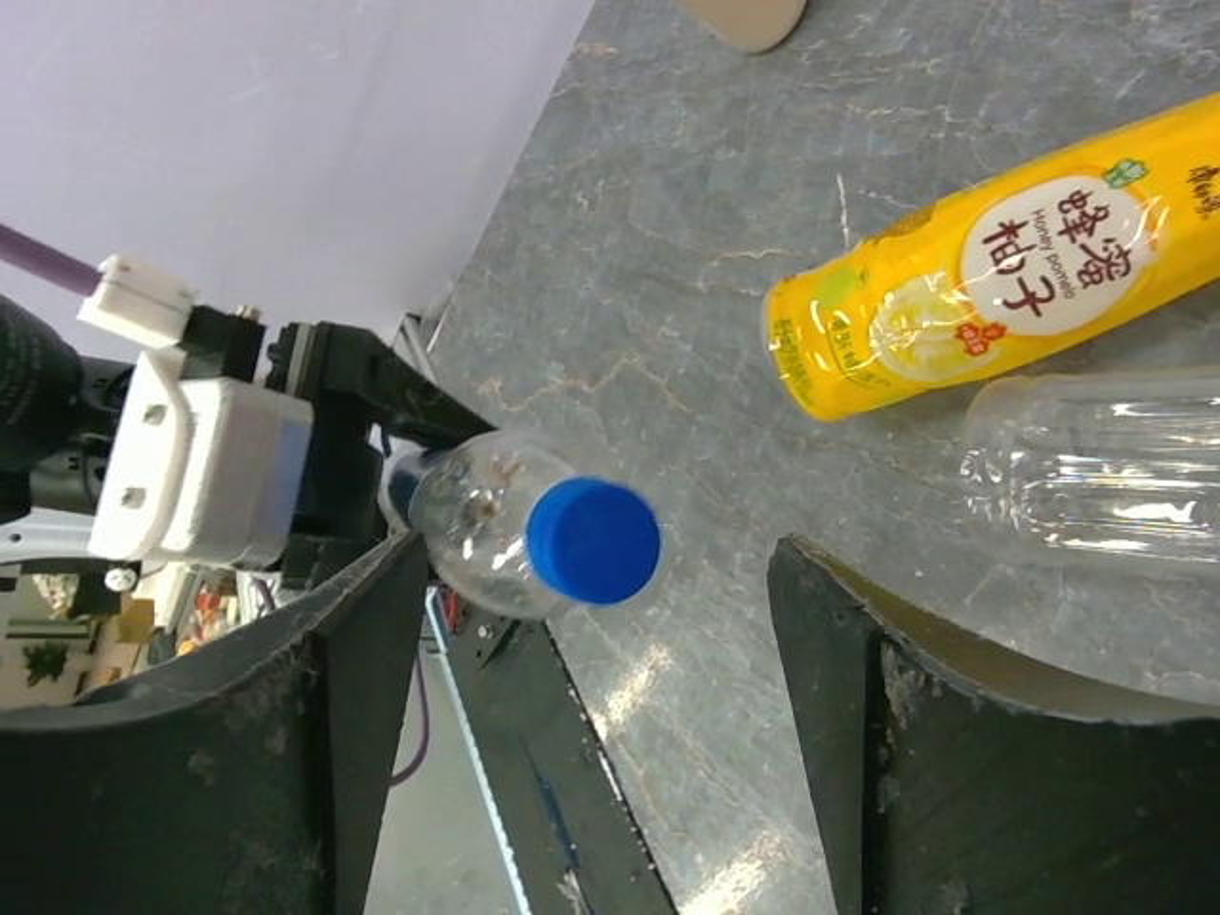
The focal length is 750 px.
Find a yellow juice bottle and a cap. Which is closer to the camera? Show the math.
Yellow juice bottle: pixel (1039, 258), depth ≈ 24.4 cm
Cap: pixel (591, 528), depth ≈ 17.4 cm
Comparison: 17.4 < 24.4
Closer: cap
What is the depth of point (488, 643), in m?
0.55
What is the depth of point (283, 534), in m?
0.18
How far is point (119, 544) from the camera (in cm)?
17.2
